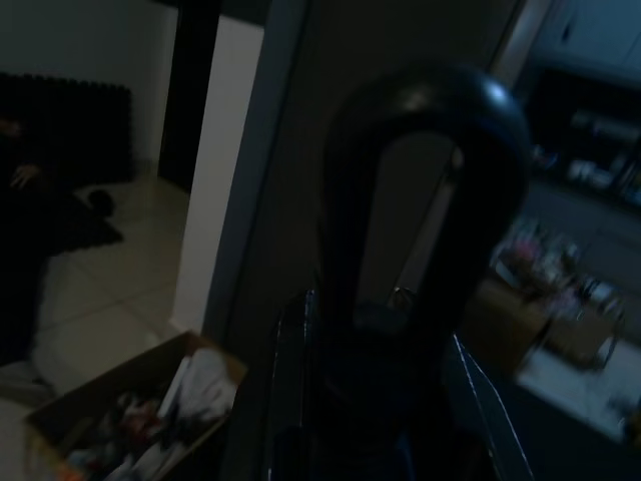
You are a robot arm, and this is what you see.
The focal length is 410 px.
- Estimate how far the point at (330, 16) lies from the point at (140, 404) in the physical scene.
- 1031 millimeters.
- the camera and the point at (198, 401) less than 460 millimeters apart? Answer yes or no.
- No.
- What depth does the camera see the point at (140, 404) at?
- 1015 millimeters.
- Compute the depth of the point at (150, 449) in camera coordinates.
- 869 millimeters.
